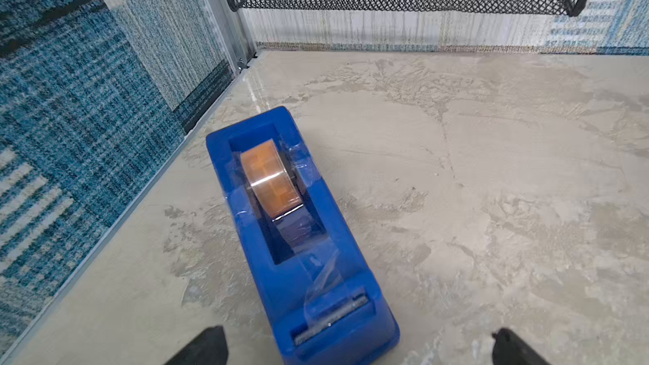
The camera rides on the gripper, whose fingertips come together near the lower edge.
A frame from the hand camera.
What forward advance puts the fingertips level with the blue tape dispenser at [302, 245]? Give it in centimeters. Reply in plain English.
The fingertips would draw even with the blue tape dispenser at [302, 245] after a forward move of 5.3 cm.

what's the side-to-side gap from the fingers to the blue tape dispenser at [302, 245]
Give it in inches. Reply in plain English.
The off-center distance of the blue tape dispenser at [302, 245] from the gripper centerline is 1.2 in to the left.

